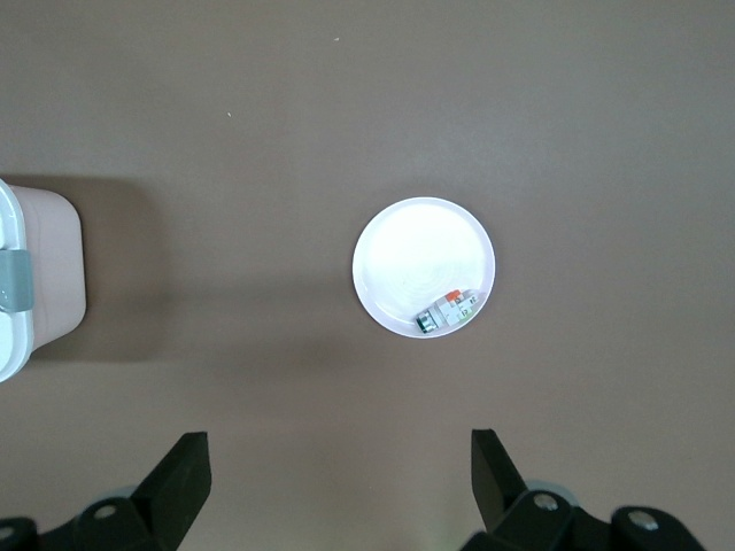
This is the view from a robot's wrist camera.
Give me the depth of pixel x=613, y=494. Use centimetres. Depth: 63 cm.
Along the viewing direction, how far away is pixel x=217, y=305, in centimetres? Its depth is about 61 cm.
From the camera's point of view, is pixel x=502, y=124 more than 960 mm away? Nope
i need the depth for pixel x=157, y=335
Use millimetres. Its depth is about 620 mm.
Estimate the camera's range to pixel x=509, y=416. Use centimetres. I'd estimate 62 cm.
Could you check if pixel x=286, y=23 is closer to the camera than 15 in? Nope
